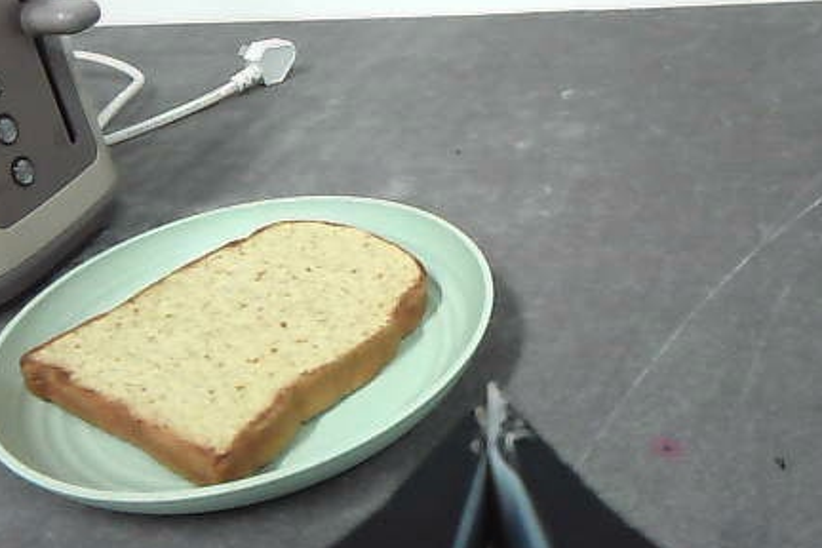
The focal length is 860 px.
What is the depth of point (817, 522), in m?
0.267
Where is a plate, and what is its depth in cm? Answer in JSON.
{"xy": [56, 451], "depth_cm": 31.3}
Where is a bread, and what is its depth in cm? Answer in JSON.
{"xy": [208, 366], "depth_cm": 32.6}
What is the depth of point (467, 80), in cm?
63.7
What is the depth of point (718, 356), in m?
0.339
